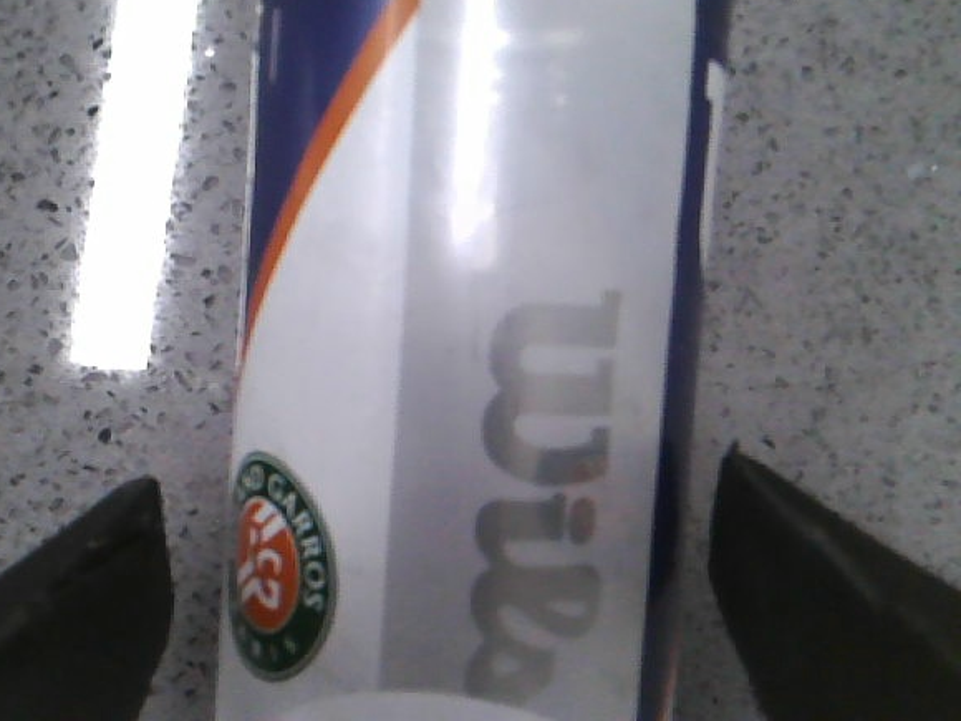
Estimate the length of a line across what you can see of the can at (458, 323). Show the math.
True span ≈ 5.3 cm
Edges: (246, 310), (696, 338)
Span in pixels = √((696 − 246)² + (338 − 310)²) = 451 px
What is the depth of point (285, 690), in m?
0.094
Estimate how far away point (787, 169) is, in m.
0.181
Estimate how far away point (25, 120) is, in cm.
15.8
